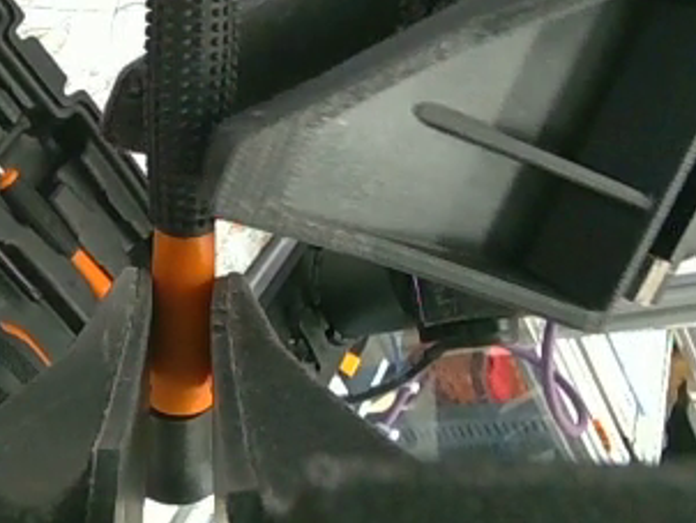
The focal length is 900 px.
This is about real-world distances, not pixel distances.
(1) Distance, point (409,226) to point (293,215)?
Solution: roughly 1.0 in
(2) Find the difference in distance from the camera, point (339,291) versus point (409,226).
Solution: roughly 15.6 in
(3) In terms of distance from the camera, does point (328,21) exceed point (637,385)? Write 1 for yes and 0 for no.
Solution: 0
